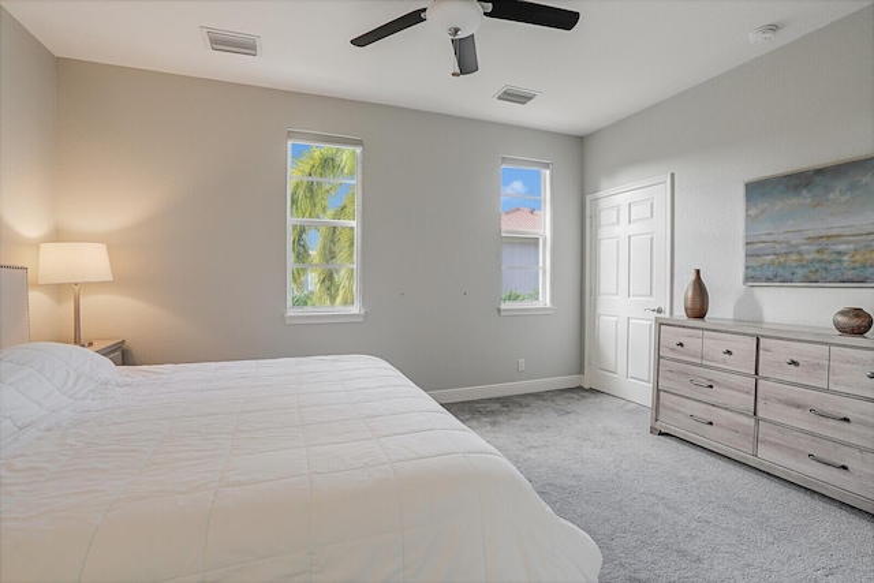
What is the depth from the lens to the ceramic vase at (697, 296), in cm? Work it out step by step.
Edges: (697, 268), (697, 319)
Real size across the view ≈ 38.4 cm
Size in pixels = 319 - 268 = 51 px
Focal length ≈ 430 px
Depth = focal length · real size / size in pixels = 430 · 38.4 / 51 = 323.8 cm
